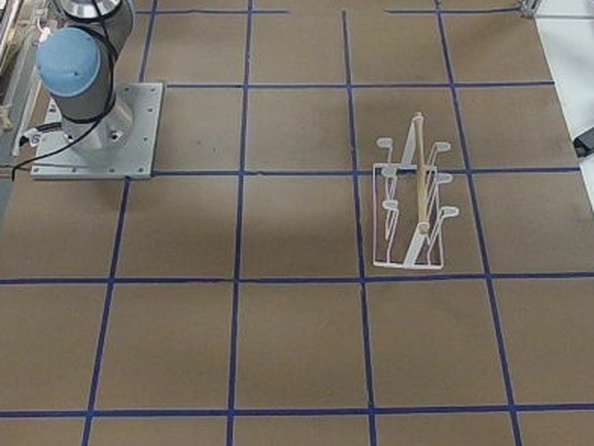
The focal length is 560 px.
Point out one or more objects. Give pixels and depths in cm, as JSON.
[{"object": "white wire cup rack", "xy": [405, 192], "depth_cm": 114.6}, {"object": "black power adapter", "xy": [584, 144], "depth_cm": 127.9}]
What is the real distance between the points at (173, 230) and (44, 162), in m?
0.32
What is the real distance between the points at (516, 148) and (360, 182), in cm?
35.2
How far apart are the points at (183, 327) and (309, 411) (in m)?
0.27
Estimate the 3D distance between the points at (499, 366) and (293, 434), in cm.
37.7
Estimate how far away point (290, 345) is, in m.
1.00
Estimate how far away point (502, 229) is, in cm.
111.0
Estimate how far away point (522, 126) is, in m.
1.23
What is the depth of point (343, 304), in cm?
103.8
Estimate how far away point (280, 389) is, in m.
0.96
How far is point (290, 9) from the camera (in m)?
1.42
